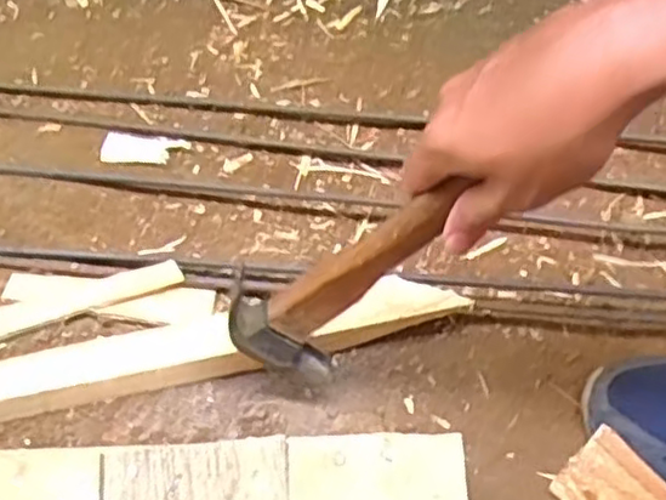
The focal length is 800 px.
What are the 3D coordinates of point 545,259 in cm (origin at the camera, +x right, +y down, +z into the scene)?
(16.4, 0.7, 61.3)

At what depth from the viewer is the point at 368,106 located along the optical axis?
688 mm

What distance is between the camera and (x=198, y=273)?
0.591 meters

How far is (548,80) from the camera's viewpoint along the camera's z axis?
0.323 meters

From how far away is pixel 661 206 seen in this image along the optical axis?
24.69 inches

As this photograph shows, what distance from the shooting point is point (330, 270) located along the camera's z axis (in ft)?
1.461

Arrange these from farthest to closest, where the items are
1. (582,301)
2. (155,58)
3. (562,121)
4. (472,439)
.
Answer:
(155,58) → (582,301) → (472,439) → (562,121)

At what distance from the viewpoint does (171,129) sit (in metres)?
0.675

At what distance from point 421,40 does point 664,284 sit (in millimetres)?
294

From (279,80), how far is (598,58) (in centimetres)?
43.3

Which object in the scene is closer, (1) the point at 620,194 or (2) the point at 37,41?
(1) the point at 620,194

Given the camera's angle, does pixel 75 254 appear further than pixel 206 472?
Yes

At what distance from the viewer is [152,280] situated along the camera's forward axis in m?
0.581

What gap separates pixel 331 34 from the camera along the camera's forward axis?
0.730 meters

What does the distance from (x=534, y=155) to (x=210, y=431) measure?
0.939ft

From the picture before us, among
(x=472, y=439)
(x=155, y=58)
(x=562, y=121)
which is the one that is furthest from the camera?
(x=155, y=58)

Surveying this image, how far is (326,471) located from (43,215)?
1.139 feet

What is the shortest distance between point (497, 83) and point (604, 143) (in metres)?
0.053

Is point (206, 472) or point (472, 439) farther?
point (472, 439)

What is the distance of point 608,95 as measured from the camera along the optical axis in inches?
12.36

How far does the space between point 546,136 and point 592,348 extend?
10.97 inches

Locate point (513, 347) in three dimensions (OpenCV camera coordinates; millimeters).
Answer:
(128, 69, 560)

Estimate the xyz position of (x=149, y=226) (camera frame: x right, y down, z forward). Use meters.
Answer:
(-0.144, -0.019, 0.629)
